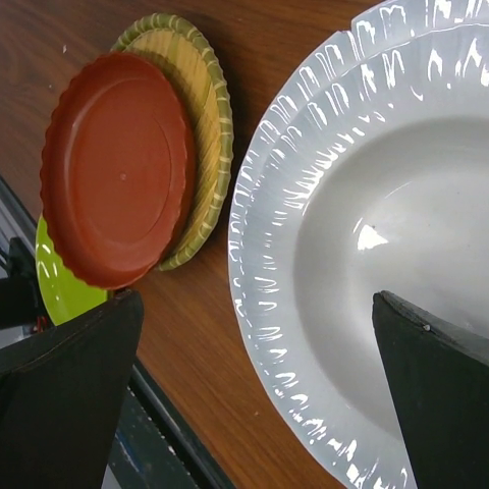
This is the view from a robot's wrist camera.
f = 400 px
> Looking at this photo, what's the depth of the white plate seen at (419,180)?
Approx. 164 mm.
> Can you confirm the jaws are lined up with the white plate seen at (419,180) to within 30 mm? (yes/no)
No.
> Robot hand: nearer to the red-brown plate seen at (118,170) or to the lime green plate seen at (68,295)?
The red-brown plate.
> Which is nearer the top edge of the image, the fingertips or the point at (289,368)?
The fingertips.
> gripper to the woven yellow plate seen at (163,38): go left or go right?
Left.
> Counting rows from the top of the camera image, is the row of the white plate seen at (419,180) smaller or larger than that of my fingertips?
Smaller.
